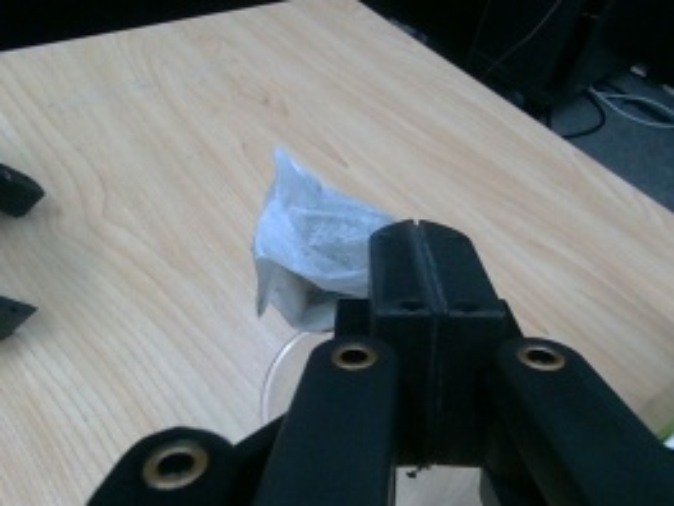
the bag at (315, 241) z distance from camera: 15.1 cm
the surface at (634, 6) depth (from camera): 154.0 cm
closer to camera (the surface at (614, 34) vs the surface at (174, 376)): the surface at (174, 376)
est. distance the surface at (583, 47) to the bag at (315, 241): 157.4 cm
